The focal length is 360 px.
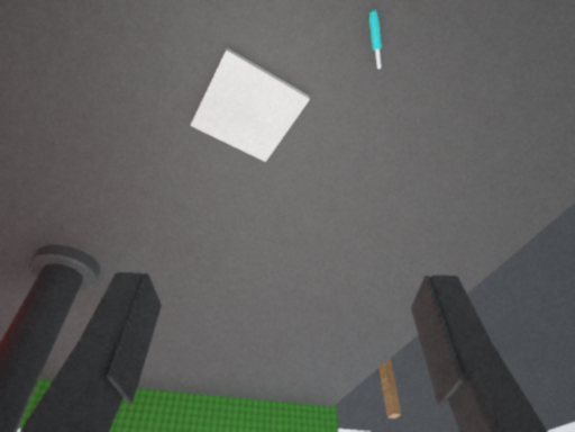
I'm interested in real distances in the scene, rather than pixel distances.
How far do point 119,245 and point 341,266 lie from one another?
321 mm

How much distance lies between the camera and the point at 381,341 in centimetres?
71.9

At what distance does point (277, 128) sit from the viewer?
1.181ft

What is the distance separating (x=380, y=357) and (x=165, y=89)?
0.684 meters

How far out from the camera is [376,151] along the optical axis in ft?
1.271

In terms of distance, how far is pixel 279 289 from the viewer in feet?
1.916

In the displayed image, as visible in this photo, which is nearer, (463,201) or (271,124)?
(271,124)

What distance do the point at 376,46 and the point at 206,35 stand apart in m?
0.144

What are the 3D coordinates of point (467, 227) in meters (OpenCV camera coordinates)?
(0.239, 0.016, 0.475)

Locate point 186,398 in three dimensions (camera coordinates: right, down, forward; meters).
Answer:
(-0.261, 0.474, 0.931)

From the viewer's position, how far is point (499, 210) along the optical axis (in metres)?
0.452

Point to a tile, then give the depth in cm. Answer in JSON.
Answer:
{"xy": [248, 106], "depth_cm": 34.2}

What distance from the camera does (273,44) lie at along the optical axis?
0.308m

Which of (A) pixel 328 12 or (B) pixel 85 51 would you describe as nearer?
(A) pixel 328 12

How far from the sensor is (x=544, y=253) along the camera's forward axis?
192.6 cm

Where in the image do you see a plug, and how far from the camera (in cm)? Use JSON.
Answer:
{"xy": [375, 36], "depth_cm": 29.6}

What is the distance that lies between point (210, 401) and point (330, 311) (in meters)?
0.525

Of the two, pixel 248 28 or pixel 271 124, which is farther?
pixel 271 124

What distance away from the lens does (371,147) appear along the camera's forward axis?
1.260ft
